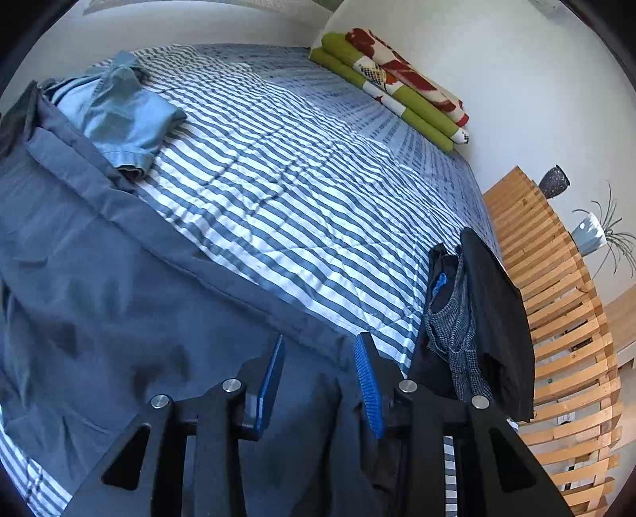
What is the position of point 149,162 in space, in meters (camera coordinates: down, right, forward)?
(-0.127, -0.193, 0.208)

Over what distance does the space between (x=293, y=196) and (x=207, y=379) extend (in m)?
0.232

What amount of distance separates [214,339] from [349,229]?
8.45 inches

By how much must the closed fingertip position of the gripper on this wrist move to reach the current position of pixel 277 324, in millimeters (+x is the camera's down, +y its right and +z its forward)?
(0, -32, 48)

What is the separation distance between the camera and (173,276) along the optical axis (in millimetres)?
169

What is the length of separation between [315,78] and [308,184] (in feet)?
2.280

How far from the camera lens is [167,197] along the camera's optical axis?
211 millimetres

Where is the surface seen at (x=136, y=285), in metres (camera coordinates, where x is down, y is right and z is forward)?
(0.008, -0.139, 0.150)

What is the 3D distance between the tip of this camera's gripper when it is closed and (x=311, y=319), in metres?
0.064

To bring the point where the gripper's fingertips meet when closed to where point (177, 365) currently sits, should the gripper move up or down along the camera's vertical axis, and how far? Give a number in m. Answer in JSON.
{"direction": "down", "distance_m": 0.026}

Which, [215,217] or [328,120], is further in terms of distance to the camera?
[328,120]

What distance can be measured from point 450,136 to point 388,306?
3.408 feet

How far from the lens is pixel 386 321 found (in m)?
0.264

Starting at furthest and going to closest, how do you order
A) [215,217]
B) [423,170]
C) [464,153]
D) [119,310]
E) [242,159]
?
[464,153], [423,170], [242,159], [215,217], [119,310]

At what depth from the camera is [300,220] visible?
28.2 cm

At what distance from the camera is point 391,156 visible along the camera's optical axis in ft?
1.693

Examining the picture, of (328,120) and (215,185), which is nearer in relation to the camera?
(215,185)

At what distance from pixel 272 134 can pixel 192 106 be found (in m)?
0.159

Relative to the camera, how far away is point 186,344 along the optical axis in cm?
15.2

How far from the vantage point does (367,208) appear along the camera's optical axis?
13.82 inches

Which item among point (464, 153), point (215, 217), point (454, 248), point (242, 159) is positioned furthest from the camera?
point (464, 153)

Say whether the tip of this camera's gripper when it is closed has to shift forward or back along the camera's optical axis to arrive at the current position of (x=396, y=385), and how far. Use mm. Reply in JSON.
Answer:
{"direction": "back", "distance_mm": 54}

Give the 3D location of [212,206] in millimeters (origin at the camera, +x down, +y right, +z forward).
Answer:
(-71, -111, 232)

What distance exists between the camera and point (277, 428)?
0.147 meters

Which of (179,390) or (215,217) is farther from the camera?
(215,217)

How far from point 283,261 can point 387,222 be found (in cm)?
19.5

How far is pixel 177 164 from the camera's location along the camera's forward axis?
23.7 centimetres
